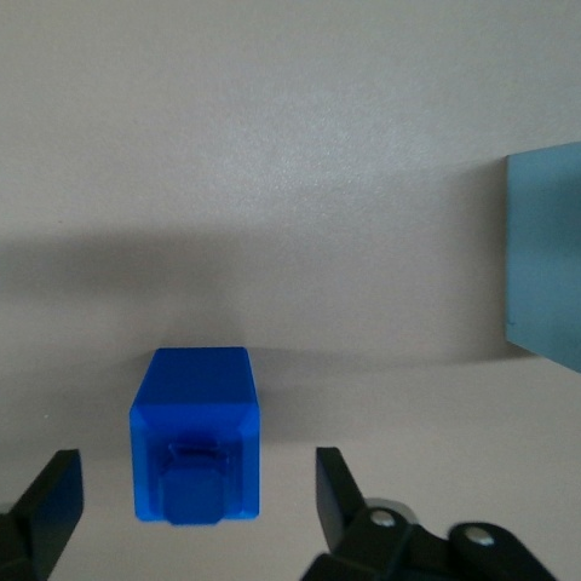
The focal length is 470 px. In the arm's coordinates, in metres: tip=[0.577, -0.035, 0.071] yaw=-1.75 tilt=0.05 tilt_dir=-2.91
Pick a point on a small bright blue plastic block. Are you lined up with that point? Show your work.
Small bright blue plastic block: pixel (196, 436)
Going straight down, the gripper lands at: (202, 451)
Offset right in the image ≈ -0.002 m
Offset up in the image ≈ 0.002 m
Image right, in the arm's axes = (cos(yaw), sin(yaw)) = (cos(-1.75), sin(-1.75)) = (-0.178, -0.984)
Image up, in the arm's axes = (-sin(yaw), cos(yaw)) = (0.984, -0.178)
Move = offset right × image right + offset up × image up = -0.002 × (-0.178, -0.984) + 0.002 × (0.984, -0.178) = (0.002, 0.002) m
Goal = tip + move = (0.577, -0.035) + (0.002, 0.002) = (0.579, -0.033) m
Distance to move = √(0.002² + 0.002²) = 0.003 m
Lined up (within 0.02 m)? 0.003 < 0.02, so yes
